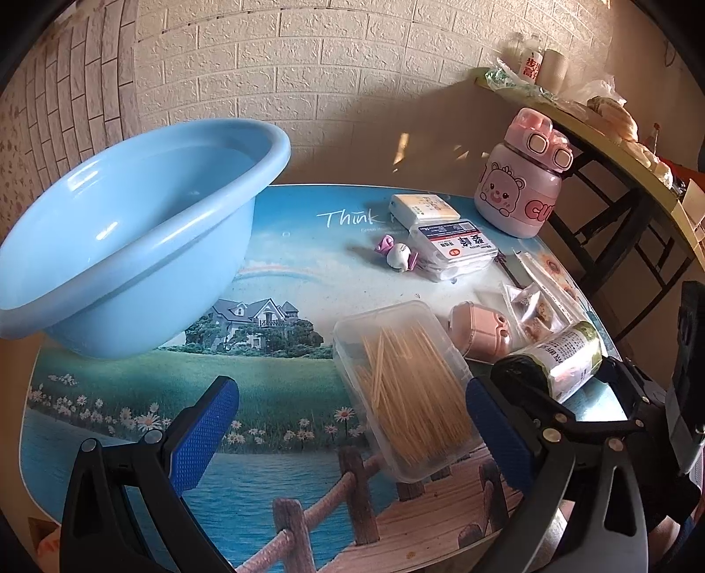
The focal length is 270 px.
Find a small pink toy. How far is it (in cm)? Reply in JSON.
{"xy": [400, 257], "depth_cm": 23.0}
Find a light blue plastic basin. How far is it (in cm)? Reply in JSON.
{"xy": [128, 202], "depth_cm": 20.1}
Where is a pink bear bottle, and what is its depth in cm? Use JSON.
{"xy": [517, 191], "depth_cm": 26.2}
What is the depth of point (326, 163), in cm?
67.8
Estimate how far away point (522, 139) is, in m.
0.227
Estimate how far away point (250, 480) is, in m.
0.108
